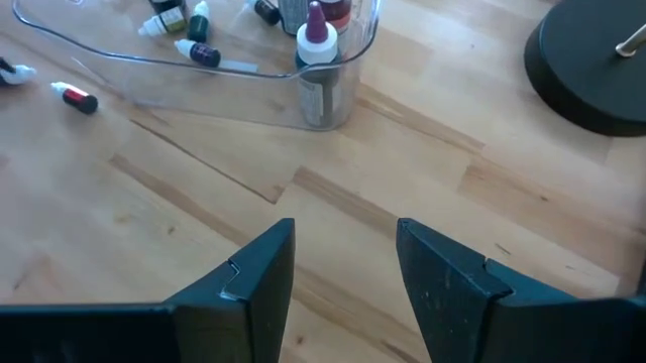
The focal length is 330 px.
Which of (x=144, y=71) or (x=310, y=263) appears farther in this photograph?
(x=144, y=71)

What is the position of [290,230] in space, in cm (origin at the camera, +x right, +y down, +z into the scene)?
(-0.9, 1.5, 9.7)

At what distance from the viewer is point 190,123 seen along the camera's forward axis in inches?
12.28

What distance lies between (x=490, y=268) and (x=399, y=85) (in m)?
0.278

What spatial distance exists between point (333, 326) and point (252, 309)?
209 mm

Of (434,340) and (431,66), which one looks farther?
(431,66)

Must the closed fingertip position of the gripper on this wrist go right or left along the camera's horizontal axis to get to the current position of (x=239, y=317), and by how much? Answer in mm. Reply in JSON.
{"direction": "left", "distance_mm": 24}

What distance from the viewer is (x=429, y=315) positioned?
8.4cm

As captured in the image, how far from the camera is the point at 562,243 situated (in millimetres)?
266

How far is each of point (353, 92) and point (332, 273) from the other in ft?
0.550

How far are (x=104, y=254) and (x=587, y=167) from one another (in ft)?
1.386

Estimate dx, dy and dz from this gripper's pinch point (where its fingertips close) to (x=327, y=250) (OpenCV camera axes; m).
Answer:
(-0.005, 0.039, 0.160)

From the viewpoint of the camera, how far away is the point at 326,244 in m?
0.271

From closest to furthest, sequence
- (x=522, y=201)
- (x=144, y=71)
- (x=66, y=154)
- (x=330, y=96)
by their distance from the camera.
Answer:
1. (x=330, y=96)
2. (x=522, y=201)
3. (x=66, y=154)
4. (x=144, y=71)

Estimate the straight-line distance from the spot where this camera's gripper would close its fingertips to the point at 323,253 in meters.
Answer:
0.165

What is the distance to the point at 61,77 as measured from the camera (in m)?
0.333

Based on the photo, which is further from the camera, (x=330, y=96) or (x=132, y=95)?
(x=132, y=95)

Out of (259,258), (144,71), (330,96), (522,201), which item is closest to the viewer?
(259,258)

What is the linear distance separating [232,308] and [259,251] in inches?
1.00

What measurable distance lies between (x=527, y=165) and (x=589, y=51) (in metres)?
0.123

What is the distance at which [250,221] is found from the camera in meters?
0.279

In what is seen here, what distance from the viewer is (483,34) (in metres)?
0.340

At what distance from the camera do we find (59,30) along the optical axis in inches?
13.94

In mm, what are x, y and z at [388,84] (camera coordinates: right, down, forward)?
(66, -94, 322)

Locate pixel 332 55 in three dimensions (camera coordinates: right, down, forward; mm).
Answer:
(8, -84, 222)

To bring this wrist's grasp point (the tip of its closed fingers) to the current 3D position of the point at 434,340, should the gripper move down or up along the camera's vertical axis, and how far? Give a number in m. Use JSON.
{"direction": "down", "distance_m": 0.022}

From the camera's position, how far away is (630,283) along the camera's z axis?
254mm
